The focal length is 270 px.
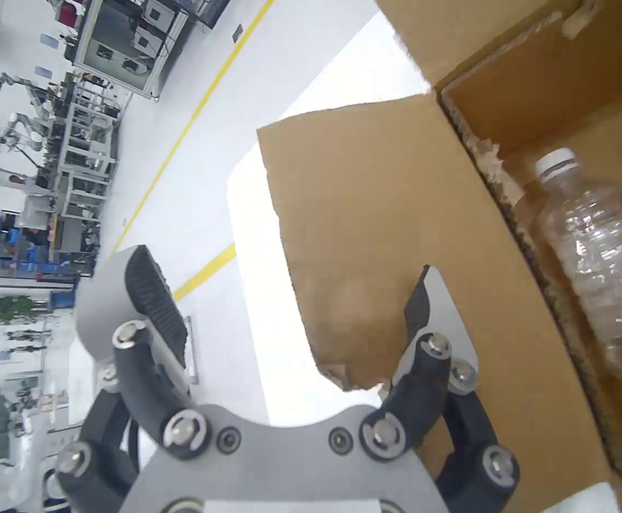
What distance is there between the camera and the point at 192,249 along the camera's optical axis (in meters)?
1.947

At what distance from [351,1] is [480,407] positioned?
1.703 meters

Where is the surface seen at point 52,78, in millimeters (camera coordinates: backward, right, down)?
(-3678, -4296, -2985)

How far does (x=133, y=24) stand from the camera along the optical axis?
228.0cm

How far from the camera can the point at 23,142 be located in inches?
129.33

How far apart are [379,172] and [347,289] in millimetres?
70

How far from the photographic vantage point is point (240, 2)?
184.4 cm

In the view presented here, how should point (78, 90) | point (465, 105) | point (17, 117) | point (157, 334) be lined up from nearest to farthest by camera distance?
1. point (157, 334)
2. point (465, 105)
3. point (17, 117)
4. point (78, 90)

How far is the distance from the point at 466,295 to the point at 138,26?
3480 mm

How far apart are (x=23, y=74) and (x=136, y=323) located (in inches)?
252.57

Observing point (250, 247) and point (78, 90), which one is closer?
point (250, 247)

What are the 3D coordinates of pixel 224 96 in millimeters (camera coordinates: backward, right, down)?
(-1854, -636, -1183)

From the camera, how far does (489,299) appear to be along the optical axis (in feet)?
0.442

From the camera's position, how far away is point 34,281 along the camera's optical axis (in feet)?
12.872

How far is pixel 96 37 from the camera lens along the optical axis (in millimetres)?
2185

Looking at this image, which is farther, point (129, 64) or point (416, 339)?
point (129, 64)

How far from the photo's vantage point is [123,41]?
7.679ft

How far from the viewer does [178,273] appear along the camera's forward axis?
204.9 cm

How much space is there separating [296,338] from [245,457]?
400mm

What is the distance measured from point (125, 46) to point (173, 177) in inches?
61.27

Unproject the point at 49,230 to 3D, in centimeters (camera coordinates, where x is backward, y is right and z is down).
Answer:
(-369.7, -416.8, -40.9)

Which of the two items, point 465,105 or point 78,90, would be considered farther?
point 78,90

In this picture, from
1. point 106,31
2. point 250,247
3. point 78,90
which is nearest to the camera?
point 250,247
